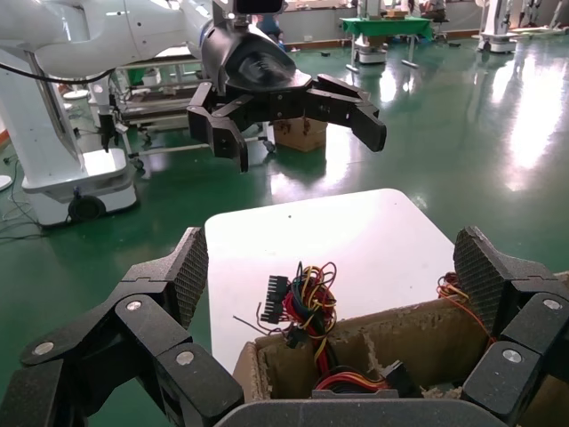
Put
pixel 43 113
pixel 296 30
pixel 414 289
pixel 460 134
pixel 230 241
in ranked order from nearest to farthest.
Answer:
1. pixel 414 289
2. pixel 230 241
3. pixel 43 113
4. pixel 460 134
5. pixel 296 30

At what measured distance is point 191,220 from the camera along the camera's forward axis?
2.280m

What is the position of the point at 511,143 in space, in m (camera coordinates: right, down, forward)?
(1.826, -0.560, 3.018)

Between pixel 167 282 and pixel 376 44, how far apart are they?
5.901 meters

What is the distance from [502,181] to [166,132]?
2.733 metres

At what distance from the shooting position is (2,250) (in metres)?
2.100

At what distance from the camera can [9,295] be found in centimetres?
180.5

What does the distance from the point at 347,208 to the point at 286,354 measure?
722 millimetres

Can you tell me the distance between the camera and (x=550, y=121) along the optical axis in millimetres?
3407

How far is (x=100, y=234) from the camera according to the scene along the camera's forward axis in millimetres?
2188

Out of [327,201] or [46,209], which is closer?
[327,201]

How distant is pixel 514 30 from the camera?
599.9 cm

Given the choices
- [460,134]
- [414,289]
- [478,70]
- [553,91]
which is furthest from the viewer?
[478,70]

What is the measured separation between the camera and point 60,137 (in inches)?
76.72

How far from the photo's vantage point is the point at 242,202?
2427 mm

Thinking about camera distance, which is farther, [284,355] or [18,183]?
[18,183]

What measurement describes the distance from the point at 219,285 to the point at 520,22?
7.336 meters

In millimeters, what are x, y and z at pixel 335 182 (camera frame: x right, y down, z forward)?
(345, -204, 2588)

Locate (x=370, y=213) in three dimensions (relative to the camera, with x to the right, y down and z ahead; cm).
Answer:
(23.1, 0.2, 102.9)

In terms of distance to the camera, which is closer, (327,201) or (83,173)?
(327,201)

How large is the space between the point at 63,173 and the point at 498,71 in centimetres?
508.8

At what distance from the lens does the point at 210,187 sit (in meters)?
2.608

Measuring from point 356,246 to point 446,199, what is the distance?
168.0cm
